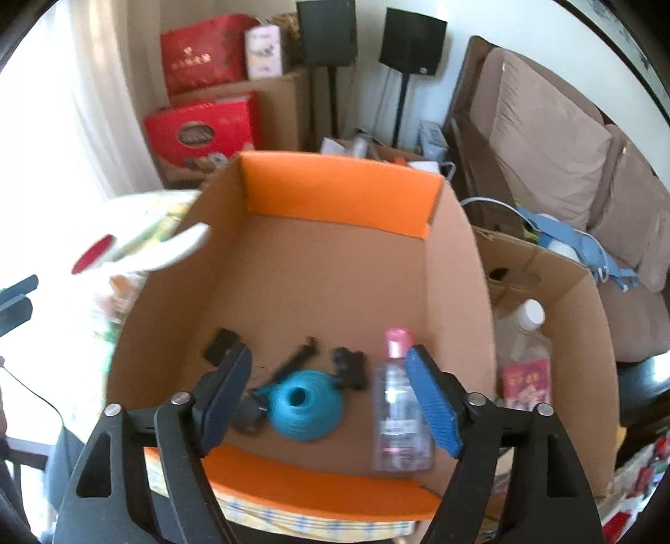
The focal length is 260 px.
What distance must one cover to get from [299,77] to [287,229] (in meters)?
0.520

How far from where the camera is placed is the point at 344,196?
0.931ft

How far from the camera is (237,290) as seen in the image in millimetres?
263

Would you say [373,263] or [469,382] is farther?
[373,263]

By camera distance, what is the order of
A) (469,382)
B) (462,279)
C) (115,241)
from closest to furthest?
(469,382)
(462,279)
(115,241)

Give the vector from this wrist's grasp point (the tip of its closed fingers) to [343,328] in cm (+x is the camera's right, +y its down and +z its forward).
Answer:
(1.3, 1.2, 11.5)

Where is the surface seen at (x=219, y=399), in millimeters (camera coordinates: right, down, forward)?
(-35, 39, 71)

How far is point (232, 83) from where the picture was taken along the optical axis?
0.493m

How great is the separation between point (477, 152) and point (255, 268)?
60.8cm

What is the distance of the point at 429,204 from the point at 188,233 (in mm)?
243

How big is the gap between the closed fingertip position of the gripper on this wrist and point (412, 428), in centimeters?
10.3

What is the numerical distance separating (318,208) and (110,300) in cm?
25.4

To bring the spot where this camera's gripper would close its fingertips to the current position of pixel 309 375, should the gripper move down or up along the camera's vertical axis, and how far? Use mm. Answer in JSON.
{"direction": "down", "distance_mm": 43}

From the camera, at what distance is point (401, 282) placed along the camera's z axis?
27.4 centimetres

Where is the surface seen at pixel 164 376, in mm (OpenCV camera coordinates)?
(-147, 89, 186)

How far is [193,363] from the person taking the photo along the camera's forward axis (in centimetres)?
21.7

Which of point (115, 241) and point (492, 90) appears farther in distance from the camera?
point (492, 90)

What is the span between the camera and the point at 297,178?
10.77 inches

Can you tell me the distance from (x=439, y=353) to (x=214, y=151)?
68.0 centimetres

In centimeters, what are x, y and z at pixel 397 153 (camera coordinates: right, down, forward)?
(20.1, -36.2, 67.1)

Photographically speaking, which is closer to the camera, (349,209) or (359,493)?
(359,493)

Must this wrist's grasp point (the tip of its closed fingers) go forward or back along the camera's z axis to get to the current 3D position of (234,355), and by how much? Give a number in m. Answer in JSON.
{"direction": "back", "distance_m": 0.037}

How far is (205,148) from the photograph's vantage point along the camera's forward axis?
1.867 feet

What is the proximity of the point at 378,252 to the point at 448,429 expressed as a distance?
0.244m

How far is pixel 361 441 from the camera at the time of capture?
0.612ft

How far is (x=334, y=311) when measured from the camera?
0.833 feet

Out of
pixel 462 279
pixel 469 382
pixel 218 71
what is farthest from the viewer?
pixel 218 71
